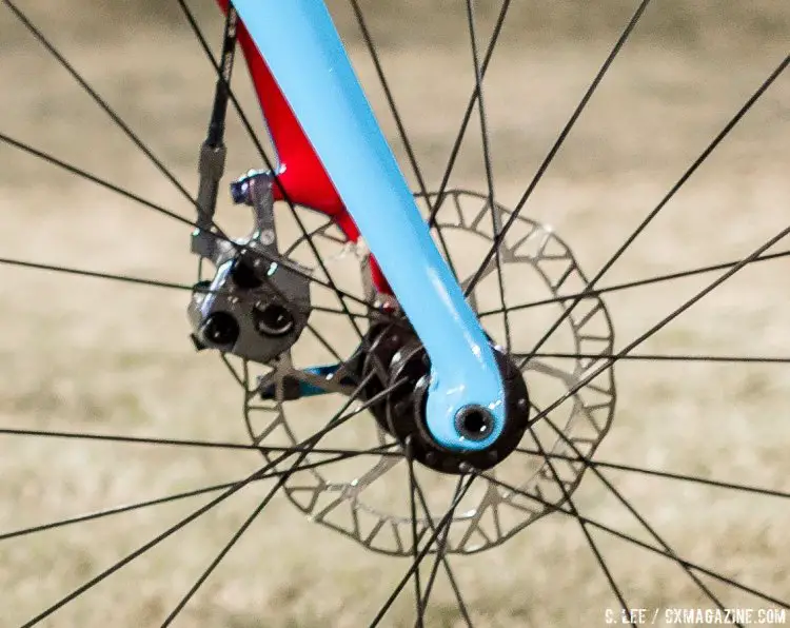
| the black spoke located at x=216, y=501 est. width | 0.2 cm. |
| the black spoke located at x=216, y=501 observed depth | 57.6 cm. |
